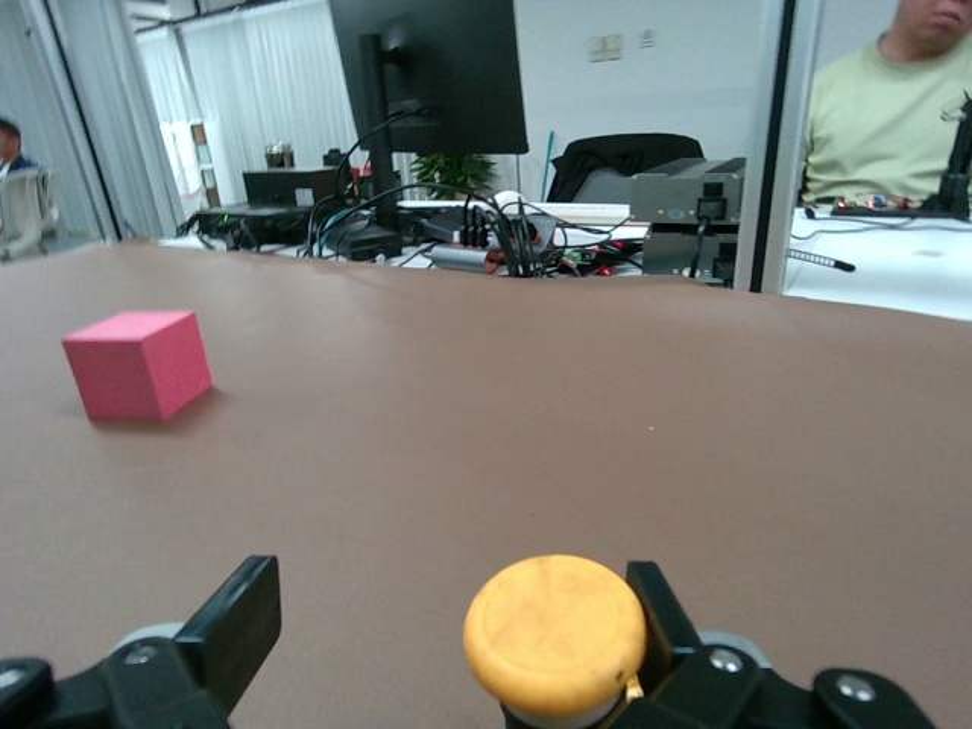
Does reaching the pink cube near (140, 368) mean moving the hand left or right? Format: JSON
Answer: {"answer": "left"}
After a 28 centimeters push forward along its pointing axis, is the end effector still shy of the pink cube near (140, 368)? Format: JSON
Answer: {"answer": false}
